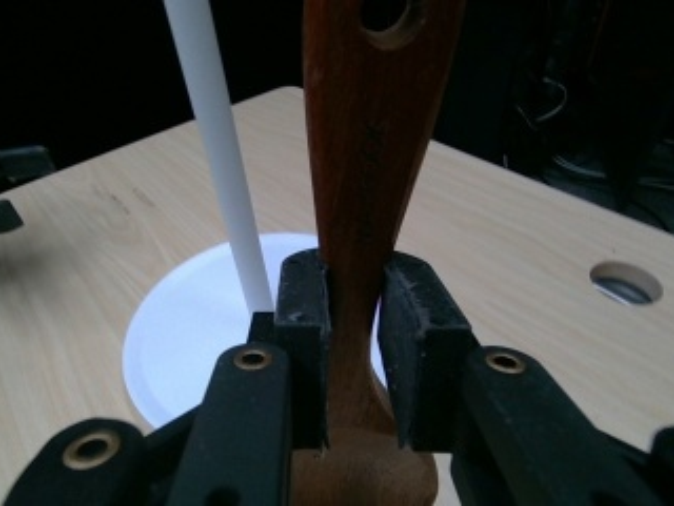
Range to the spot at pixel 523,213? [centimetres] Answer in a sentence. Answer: The distance from the camera to the spot at pixel 523,213 is 45.1cm.
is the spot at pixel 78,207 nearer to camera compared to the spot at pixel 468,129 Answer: Yes.
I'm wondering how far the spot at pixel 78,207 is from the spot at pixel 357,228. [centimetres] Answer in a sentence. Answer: The distance from the spot at pixel 357,228 to the spot at pixel 78,207 is 50.5cm.
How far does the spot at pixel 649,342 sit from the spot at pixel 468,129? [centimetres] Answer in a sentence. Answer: In the real scene, the spot at pixel 468,129 and the spot at pixel 649,342 are separated by 116.9cm, point to point.
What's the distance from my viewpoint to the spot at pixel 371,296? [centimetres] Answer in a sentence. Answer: The z-distance from the camera to the spot at pixel 371,296 is 9.5cm.
